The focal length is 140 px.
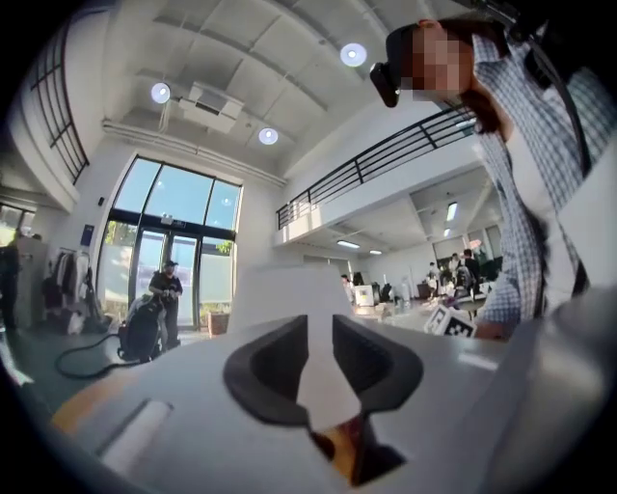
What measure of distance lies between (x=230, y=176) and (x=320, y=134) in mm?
2713

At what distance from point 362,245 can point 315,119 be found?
13.362 ft

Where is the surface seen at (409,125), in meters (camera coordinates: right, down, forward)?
(1.795, -2.262, 1.978)

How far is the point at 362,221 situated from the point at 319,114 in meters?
3.21

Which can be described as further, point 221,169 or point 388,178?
point 221,169

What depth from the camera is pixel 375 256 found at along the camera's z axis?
536.2 centimetres

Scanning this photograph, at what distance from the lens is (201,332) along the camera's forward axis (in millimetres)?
2421

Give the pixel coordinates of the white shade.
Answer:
(323, 371)

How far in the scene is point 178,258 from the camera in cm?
260.3

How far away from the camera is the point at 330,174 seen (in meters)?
3.14

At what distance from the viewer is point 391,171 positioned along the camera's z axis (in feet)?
6.91

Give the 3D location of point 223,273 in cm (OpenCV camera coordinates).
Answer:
(-227.1, 70.6, 323.9)

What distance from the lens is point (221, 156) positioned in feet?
10.13

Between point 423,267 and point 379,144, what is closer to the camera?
point 379,144

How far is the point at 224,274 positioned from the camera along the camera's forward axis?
3251 mm

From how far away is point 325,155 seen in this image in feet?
11.08

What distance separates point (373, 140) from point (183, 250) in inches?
190.97

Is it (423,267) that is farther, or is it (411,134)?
(423,267)
